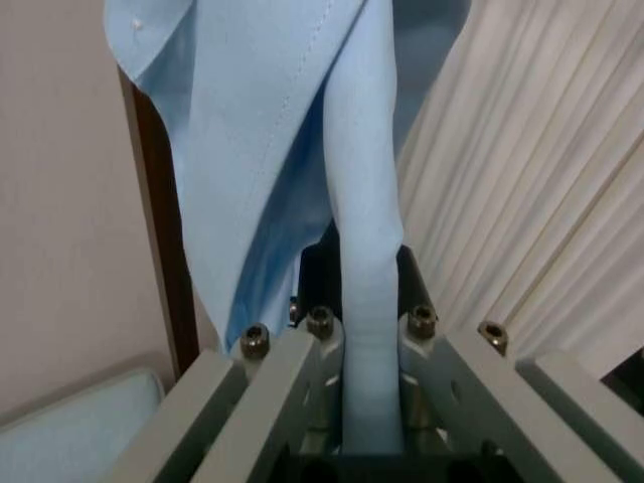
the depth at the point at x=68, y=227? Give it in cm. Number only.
44.6
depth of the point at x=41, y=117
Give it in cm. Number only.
37.3
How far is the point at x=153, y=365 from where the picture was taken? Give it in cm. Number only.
66.5
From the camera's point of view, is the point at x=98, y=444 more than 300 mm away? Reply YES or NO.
YES
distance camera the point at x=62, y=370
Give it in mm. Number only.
551
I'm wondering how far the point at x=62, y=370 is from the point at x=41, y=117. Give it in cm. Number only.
34.3
